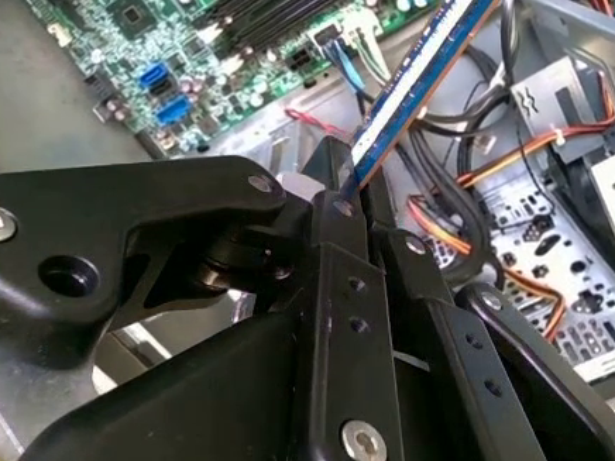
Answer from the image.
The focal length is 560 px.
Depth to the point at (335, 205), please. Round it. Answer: about 13 cm
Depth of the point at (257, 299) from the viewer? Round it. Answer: about 11 cm
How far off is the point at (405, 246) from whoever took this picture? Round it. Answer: about 12 cm
